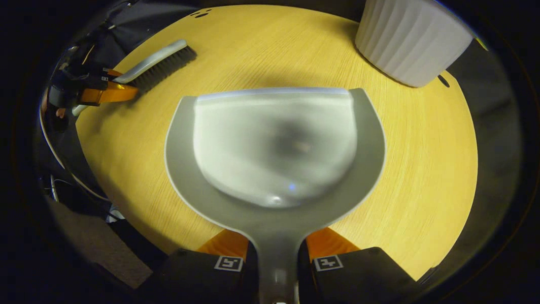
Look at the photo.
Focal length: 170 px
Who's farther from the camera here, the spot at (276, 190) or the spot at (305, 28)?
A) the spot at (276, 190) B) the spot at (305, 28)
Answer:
B)
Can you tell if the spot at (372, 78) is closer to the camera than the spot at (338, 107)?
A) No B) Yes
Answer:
A)
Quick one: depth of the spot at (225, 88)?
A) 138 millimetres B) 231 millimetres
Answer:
B)
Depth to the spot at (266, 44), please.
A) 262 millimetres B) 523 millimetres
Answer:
A)
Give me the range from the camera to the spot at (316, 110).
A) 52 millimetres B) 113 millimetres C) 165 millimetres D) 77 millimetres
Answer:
C)
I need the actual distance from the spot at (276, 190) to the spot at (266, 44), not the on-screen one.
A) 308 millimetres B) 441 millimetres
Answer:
A)
